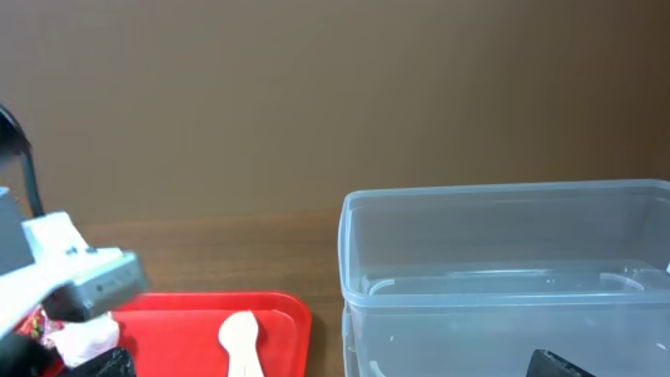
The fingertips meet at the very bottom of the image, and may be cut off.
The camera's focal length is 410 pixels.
The camera sees the red tray at pixel [172, 322] at a depth of 15.8 inches.
The side-to-side move that centers the gripper on the red tray at pixel [172, 322] is 6.2 inches left.
